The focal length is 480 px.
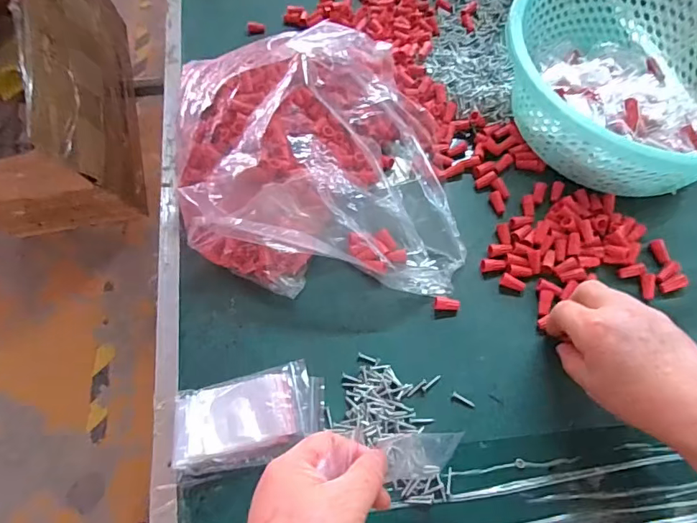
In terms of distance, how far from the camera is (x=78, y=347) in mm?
1351

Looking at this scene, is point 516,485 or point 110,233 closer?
point 516,485

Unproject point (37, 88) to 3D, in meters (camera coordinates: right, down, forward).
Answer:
(-0.626, -0.348, 0.966)

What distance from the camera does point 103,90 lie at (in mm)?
1158

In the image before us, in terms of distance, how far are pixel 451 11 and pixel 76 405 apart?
1.34 meters

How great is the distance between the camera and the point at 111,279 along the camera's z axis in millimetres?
1276

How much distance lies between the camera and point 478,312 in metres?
0.44

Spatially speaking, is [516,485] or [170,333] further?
[170,333]

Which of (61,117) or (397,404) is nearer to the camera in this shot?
(397,404)

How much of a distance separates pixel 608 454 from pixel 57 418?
1.37 metres

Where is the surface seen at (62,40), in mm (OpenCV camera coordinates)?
(-627, -485, 1054)

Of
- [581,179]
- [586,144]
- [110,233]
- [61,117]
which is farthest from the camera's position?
[110,233]

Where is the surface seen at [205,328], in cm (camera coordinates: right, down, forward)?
(-13.2, 6.2, 44.1)

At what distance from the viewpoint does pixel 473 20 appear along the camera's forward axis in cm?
62.7

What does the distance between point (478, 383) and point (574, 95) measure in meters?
0.31

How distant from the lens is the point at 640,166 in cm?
43.0

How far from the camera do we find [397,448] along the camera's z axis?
382 mm

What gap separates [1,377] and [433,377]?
1312mm

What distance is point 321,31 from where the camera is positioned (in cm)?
48.5

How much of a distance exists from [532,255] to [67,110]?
101.3 cm

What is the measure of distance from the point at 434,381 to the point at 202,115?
0.34 meters

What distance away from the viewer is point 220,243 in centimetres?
45.5

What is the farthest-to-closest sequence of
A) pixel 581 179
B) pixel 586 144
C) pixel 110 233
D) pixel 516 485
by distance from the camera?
pixel 110 233, pixel 581 179, pixel 586 144, pixel 516 485
